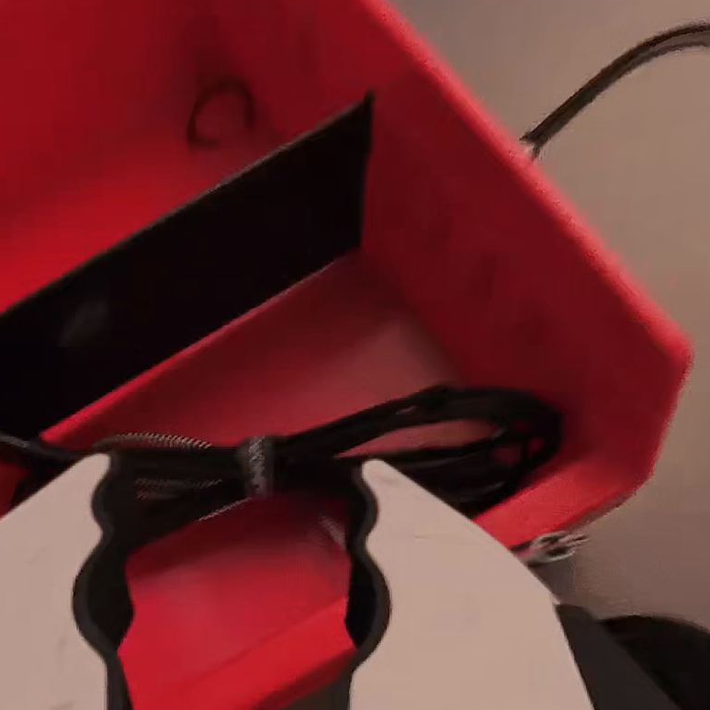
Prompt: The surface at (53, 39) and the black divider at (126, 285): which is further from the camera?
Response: Probably the surface at (53, 39).

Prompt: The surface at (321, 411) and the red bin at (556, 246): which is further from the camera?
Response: Probably the surface at (321, 411).

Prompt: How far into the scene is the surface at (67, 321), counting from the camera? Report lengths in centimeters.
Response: The depth is 26.0 centimeters.

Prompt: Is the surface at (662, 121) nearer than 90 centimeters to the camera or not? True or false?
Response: True.

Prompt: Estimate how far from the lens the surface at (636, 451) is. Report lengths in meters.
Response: 0.227 meters from the camera.

